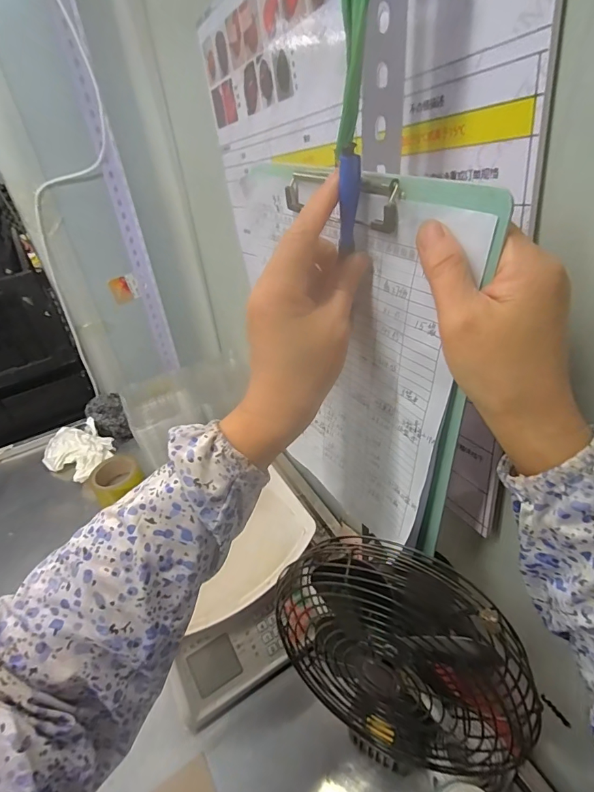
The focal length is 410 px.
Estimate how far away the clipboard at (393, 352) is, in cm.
33.7
